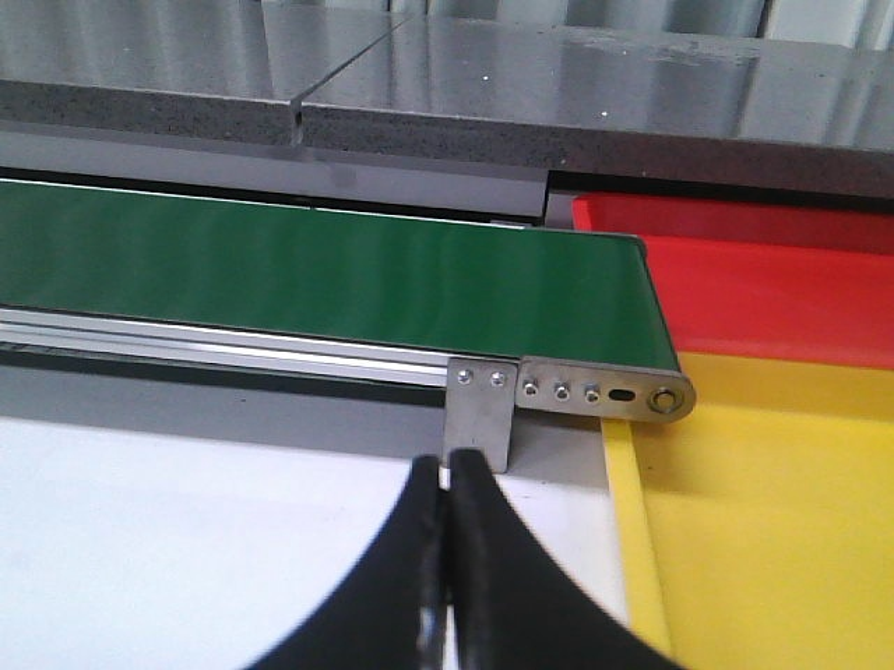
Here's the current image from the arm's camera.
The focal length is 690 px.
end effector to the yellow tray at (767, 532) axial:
173 millimetres
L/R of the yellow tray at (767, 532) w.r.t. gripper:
right
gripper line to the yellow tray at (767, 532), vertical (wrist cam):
down: 137 millimetres
